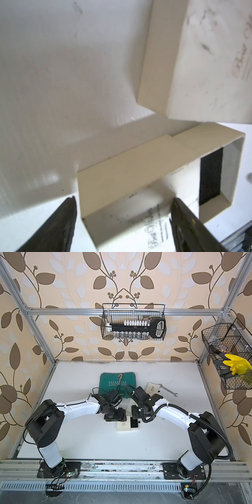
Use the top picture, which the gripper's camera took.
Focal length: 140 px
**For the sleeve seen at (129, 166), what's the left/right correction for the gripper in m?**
0.004 right

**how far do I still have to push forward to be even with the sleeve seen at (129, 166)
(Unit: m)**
0.010

